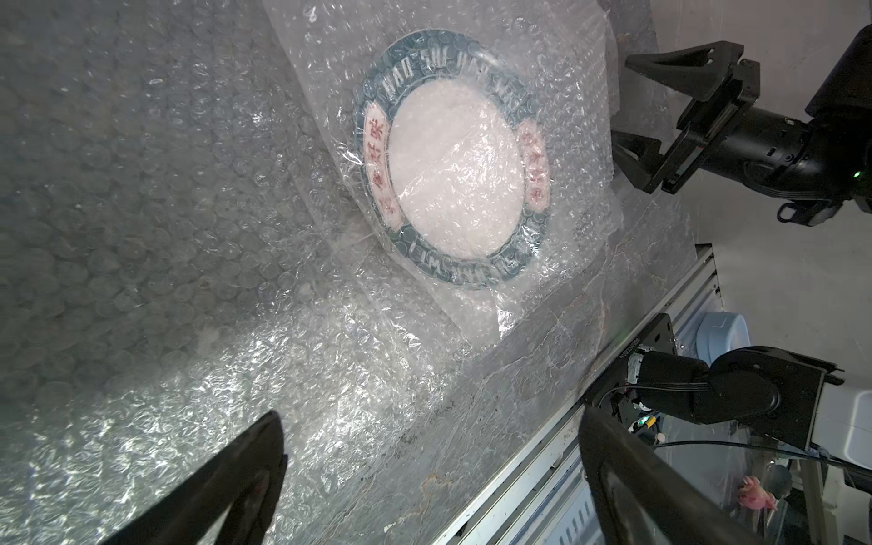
[request] pointing line of jaws within 2in of the plate located at column 428, row 55
A) No
B) Yes
[reply] A
[request] pointing line of jaws within 1.9in of the large bubble wrap sheet located at column 207, row 294
A) Yes
B) No
[reply] B
[request] Please estimate how far the plate located at column 428, row 55 lies ahead of the gripper tips along its pointing axis.
A) 8.4in
B) 4.2in
C) 2.1in
[reply] A
